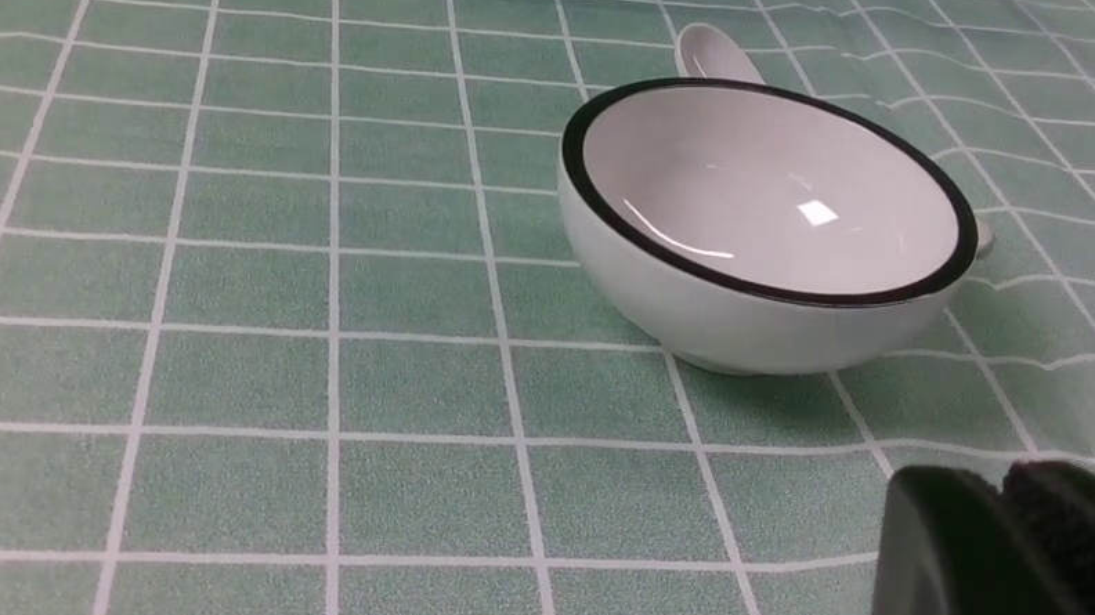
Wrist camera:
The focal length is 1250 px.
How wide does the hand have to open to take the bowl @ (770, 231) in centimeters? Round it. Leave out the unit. 11
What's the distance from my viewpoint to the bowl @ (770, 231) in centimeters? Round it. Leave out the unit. 37
